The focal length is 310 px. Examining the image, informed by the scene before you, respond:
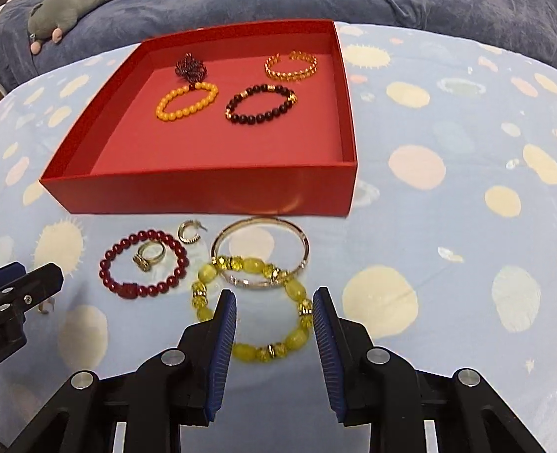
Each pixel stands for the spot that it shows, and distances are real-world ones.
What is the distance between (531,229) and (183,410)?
0.837 ft

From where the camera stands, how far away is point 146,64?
32.8 cm

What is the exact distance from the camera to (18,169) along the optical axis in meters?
0.283

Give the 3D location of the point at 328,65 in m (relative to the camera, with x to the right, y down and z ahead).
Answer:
(0.056, -0.181, 0.310)

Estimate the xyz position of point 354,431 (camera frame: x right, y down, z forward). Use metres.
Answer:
(0.041, 0.108, 0.132)

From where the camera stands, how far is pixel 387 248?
0.619 feet

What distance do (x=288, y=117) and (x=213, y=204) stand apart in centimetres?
11.6

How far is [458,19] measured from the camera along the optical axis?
0.620 metres

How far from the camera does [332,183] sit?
0.571ft

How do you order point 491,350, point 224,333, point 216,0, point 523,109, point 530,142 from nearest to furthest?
point 224,333
point 491,350
point 530,142
point 523,109
point 216,0

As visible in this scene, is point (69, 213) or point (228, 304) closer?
point (228, 304)

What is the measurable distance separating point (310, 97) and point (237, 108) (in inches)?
2.80

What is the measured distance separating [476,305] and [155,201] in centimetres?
22.6

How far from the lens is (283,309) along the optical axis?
176 millimetres

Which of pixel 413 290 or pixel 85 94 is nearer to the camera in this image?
pixel 413 290

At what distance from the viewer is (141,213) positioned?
221 millimetres

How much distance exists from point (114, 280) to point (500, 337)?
10.33 inches

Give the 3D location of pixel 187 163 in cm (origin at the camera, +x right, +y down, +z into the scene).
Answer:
(-7.6, -5.3, 24.5)

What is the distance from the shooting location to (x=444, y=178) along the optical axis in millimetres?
214

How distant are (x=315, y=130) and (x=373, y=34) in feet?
0.802

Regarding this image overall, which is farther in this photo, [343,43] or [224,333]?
[343,43]

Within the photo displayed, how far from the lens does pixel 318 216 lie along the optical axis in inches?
8.12

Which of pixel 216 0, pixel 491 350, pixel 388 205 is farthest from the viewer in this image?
pixel 216 0
